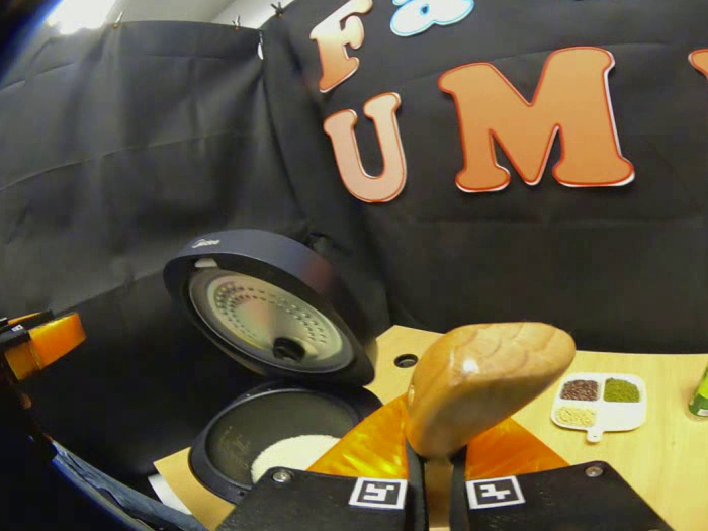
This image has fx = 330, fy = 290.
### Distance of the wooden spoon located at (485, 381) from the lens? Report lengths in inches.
2.6 inches

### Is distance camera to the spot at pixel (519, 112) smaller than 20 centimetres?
nope

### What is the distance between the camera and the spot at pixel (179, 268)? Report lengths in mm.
286 millimetres

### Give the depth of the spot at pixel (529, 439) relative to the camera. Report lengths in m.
0.085 metres

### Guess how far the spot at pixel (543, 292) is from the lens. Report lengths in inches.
23.5 inches

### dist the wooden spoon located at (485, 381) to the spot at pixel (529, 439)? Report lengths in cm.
5.2 centimetres

